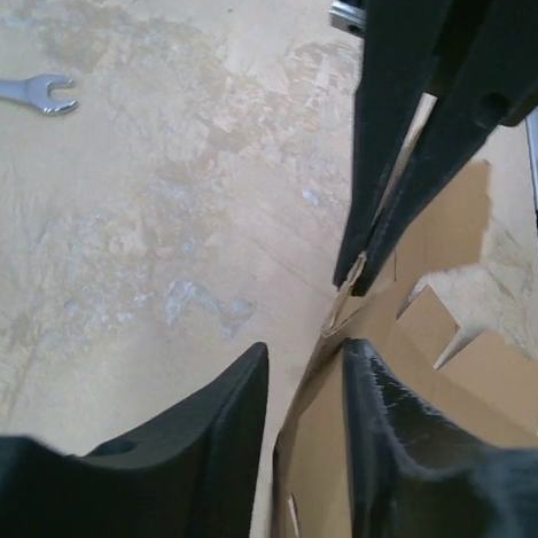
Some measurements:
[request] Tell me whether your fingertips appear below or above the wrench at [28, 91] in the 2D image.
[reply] Below
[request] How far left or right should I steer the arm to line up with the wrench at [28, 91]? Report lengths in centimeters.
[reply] Left by 21.0 cm
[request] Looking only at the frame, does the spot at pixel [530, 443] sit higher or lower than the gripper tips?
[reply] Lower
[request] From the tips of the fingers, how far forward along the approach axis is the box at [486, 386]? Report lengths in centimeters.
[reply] 9.2 cm
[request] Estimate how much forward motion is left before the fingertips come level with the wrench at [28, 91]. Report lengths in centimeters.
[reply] 24.2 cm
